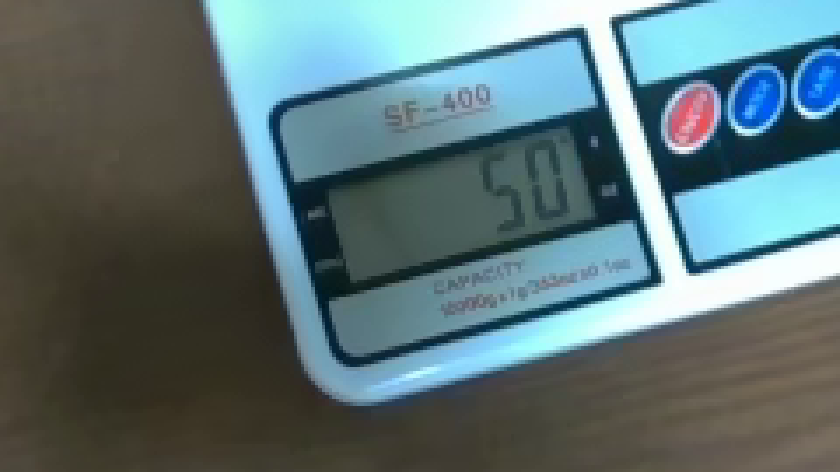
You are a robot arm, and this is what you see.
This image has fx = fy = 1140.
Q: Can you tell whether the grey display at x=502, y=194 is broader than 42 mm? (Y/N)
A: N
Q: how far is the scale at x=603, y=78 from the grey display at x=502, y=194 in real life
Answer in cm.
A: approximately 3.2 cm
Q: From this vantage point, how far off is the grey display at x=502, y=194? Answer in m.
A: approximately 0.227 m
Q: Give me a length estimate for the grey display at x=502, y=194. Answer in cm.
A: approximately 5.0 cm
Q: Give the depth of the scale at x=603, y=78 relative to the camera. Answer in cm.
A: approximately 23.1 cm
